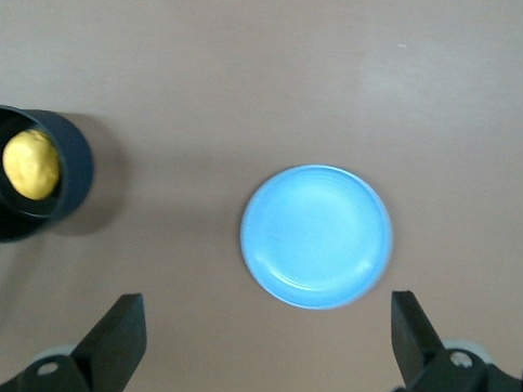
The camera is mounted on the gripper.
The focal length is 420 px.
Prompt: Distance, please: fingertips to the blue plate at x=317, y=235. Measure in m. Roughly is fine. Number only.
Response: 0.42

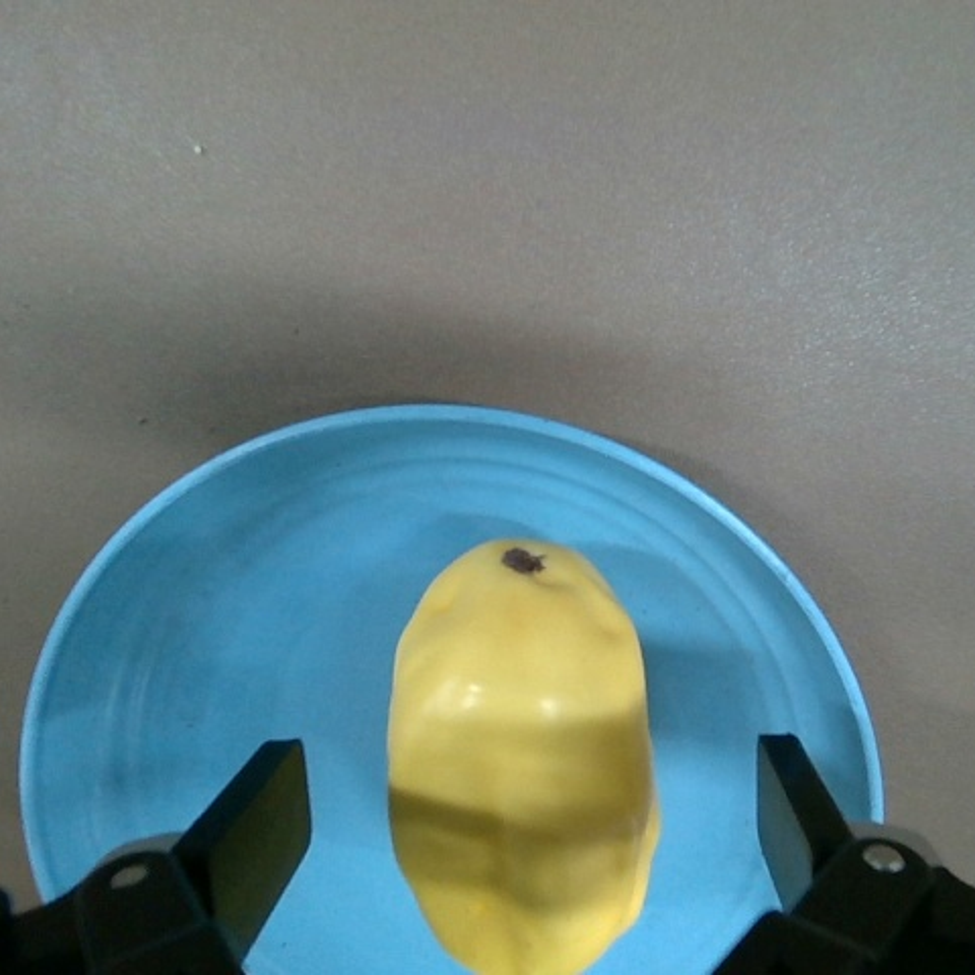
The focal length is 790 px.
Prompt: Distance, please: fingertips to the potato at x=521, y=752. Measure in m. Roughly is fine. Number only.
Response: 0.04

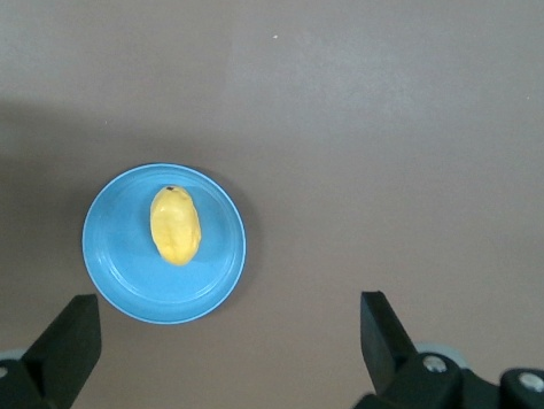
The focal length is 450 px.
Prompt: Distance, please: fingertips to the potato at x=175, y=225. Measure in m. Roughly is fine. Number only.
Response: 0.33

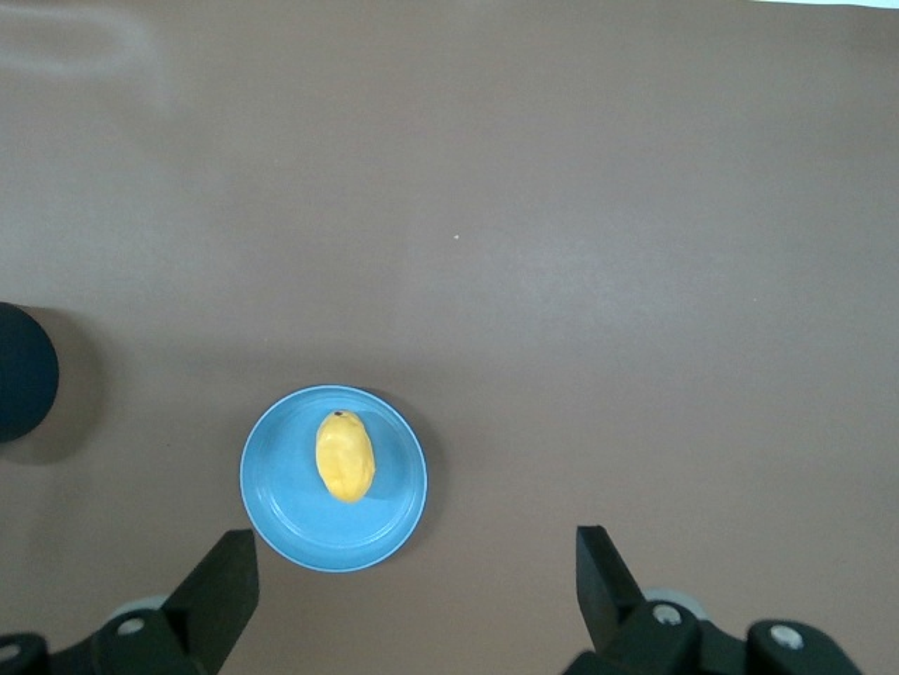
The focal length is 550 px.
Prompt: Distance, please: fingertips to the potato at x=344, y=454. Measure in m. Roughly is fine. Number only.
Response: 0.37

